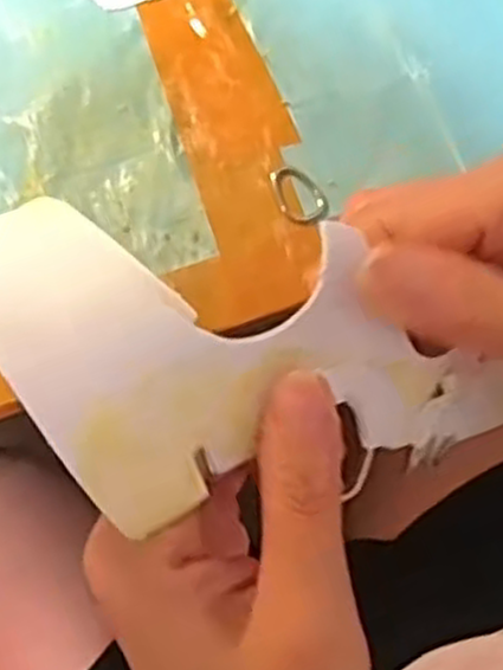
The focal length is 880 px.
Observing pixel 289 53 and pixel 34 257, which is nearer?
pixel 34 257

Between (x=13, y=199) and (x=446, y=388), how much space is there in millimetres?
239

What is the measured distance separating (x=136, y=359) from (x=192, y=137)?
223 millimetres

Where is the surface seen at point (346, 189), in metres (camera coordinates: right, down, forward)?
(0.043, -0.067, 0.403)

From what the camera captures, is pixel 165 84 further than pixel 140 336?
Yes

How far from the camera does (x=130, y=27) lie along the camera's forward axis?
1.374ft

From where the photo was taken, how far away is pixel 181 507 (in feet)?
0.696

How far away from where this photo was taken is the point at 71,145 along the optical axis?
0.403 meters

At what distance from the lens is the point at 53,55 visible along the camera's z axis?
0.414m

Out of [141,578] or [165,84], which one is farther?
[165,84]

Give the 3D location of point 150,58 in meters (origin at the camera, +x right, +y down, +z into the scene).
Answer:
(-0.049, -0.133, 0.415)

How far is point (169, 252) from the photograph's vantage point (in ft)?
1.293

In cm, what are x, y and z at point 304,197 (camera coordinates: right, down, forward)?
(2.4, -6.3, 40.0)

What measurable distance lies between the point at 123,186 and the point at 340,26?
0.439 ft

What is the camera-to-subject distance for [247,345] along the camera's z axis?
0.213m

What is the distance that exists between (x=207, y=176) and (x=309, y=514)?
0.226 m

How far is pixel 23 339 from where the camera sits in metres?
0.199

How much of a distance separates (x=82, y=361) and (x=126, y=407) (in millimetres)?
15

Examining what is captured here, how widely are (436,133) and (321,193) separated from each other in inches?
2.50

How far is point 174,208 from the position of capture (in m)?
0.399

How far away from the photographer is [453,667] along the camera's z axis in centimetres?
45.5
